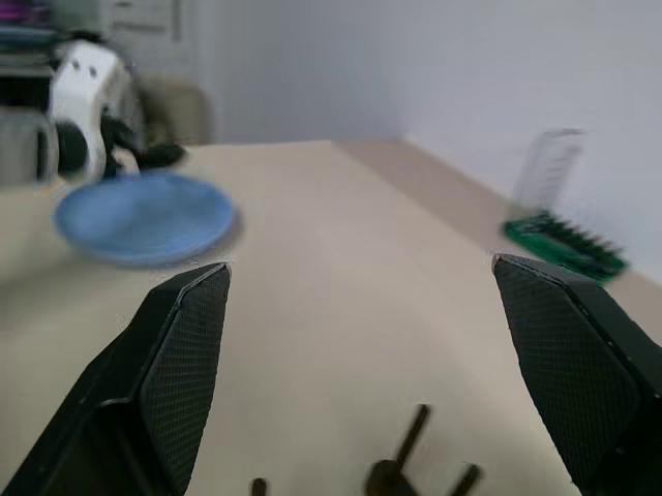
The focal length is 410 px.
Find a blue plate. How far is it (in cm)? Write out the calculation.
Location: (150, 219)
Edges: (60, 231), (232, 208)
Apparent size = √((232 − 60)² + (231 − 208)²) = 174 px
Physical size ≈ 18.3 cm
Depth = focal length × physical size ÷ apparent size = 410 × 18.3 ÷ 174 = 43.1 cm
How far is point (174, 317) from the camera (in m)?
0.069
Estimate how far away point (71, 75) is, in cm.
34.5
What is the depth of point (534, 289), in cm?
8.3
